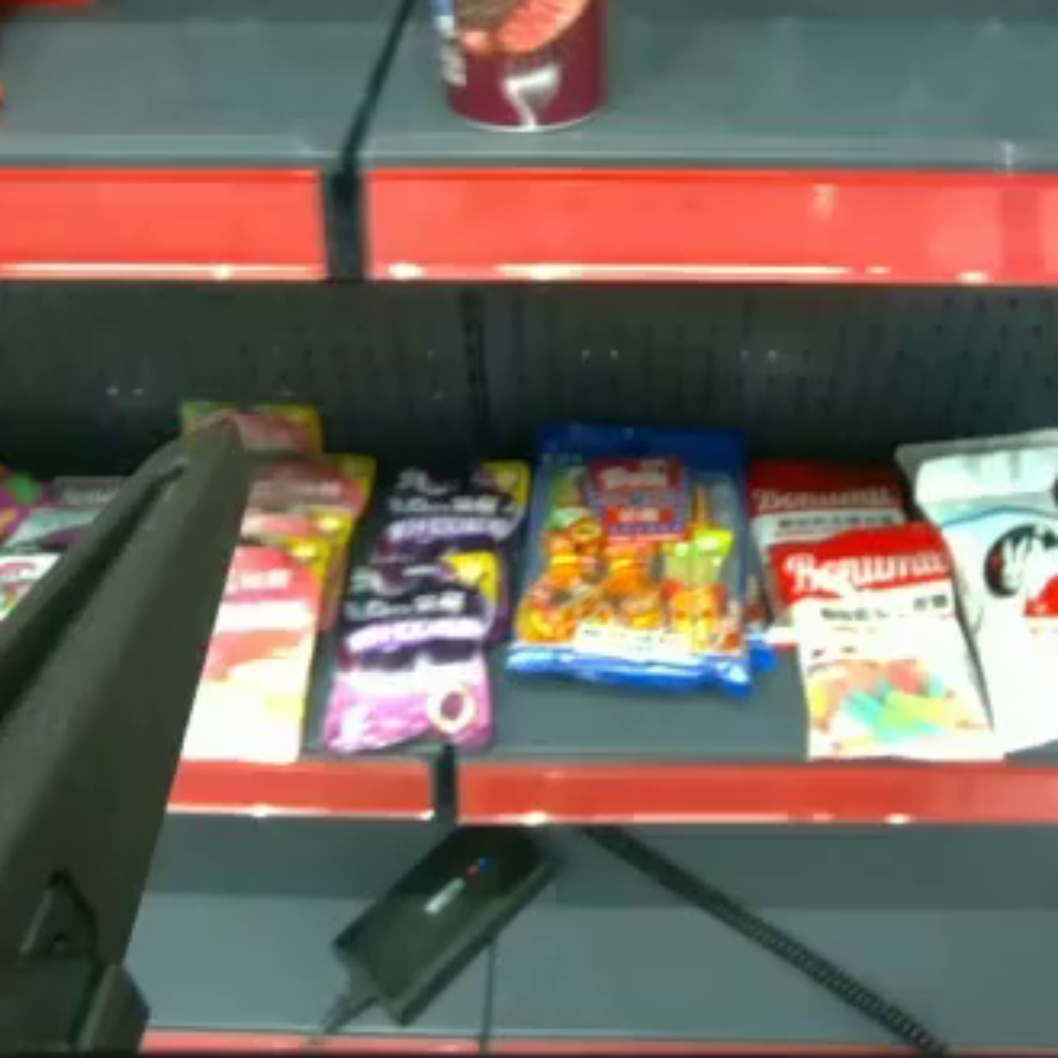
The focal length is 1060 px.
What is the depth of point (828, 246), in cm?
39.0
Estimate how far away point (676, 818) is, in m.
0.696
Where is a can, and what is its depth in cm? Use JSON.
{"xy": [535, 72], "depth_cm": 38.9}
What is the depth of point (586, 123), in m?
0.405
